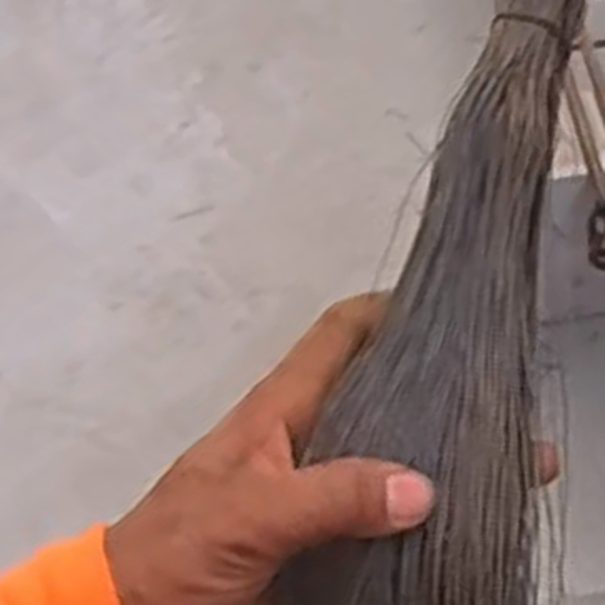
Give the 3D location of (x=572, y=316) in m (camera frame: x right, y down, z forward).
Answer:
(0.213, 0.012, 0.973)

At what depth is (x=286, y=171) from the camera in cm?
110.0

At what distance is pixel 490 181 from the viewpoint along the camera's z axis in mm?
455

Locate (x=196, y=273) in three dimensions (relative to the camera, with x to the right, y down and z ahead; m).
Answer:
(-0.085, -0.025, 1.048)

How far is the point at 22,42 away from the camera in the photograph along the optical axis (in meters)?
1.201

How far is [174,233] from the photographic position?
1064 mm

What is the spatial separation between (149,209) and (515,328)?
68.5cm

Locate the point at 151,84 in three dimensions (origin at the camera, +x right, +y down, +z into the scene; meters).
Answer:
(-0.137, -0.201, 1.169)

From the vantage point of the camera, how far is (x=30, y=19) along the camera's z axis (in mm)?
1218

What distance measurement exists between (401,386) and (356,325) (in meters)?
0.033

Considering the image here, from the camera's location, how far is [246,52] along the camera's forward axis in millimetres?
1170

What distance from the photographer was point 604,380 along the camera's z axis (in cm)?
96.8

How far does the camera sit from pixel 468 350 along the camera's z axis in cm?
42.8

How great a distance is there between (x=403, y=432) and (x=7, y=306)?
680mm

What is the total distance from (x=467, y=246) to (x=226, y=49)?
77.2 cm

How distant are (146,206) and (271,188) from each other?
0.106 meters

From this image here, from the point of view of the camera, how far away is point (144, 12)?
4.004 ft
